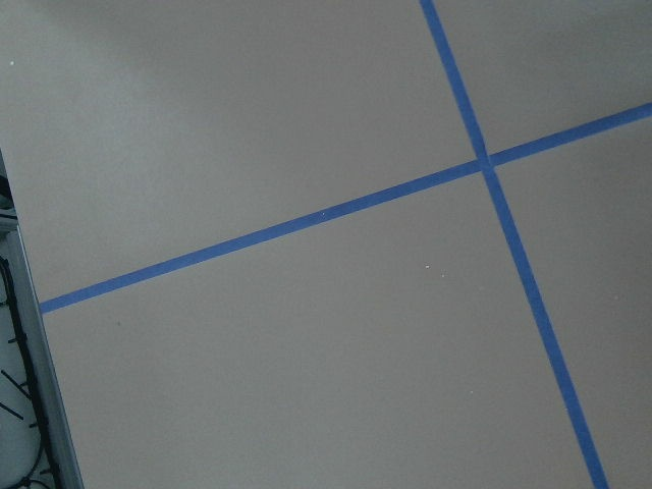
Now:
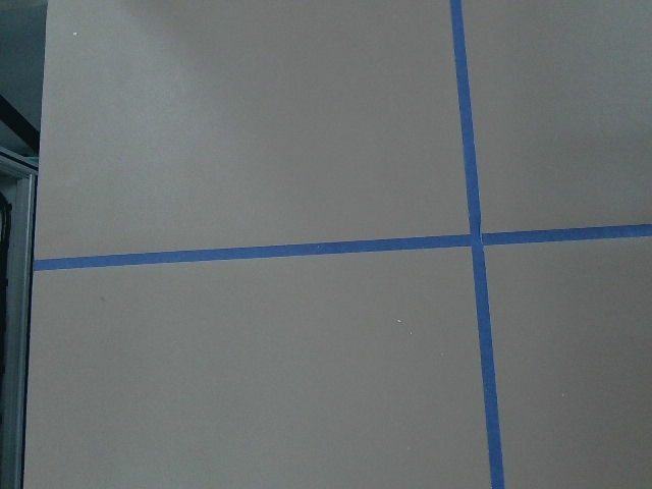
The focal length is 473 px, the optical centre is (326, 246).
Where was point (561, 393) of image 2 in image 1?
[612, 296]
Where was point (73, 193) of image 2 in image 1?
[58, 226]
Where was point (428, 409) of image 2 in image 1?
[479, 347]
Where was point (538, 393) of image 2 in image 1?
[588, 302]
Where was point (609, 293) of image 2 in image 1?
[636, 181]
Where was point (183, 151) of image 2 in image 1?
[158, 152]
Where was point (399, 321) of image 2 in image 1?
[427, 267]
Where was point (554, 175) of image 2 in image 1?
[549, 74]
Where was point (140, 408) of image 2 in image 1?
[187, 423]
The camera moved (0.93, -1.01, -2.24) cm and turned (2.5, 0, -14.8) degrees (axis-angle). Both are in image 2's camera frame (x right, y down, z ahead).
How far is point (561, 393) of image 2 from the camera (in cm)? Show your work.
Match in image 1: (612, 296)
Lens distortion: small
Without the rotation = (612, 296) rotated by (-2.5, 0, 14.8) degrees = (589, 389)
Disparity in x = 589 - 561 = 28 px
Pixels from centre = 589 - 326 = 263 px
Depth = (focal length × move right - pixels from centre × move ahead) / disparity = (473 × 0.93 - 263 × (-2.24)) / 28 = (439.89 - (-589.12)) / 28 = 1029.01 / 28 = 36.8 cm
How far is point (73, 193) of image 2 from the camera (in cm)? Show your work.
Match in image 1: (58, 226)
Lens distortion: small
Without the rotation = (58, 226) rotated by (-2.5, 0, 14.8) degrees = (70, 179)
Disparity in y = 179 - 193 = -14 px
Pixels from centre = 179 - 246 = -67 px
Depth = (focal length × move down - pixels from centre × move ahead) / disparity = (473 × (-1.01) - (-67) × (-2.24)) / (-14) = (-477.73 - 150.08) / (-14) = -627.81 / (-14) = 44.8 cm
